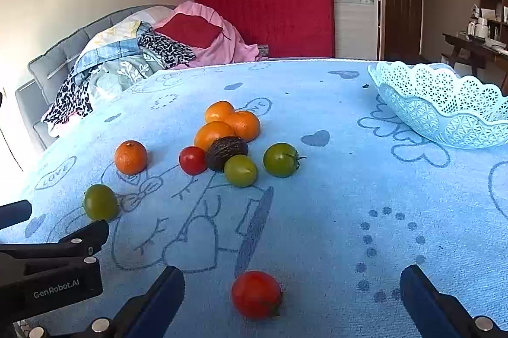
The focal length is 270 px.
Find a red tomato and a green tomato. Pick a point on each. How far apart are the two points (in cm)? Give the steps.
Red tomato: at (255, 293), depth ≈ 12.9 cm
Green tomato: at (241, 171), depth ≈ 21.3 cm
Gap across the image ≈ 7.3 cm
Depth gap = 21.3 - 12.9 = 8.4 cm
Straight-line distance = sqrt(gap across the image^2 + depth gap^2) = sqrt(7.3^2 + 8.4^2) = 11.1 cm
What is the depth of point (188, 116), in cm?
35.9
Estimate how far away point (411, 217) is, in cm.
18.3
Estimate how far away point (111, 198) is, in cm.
19.6
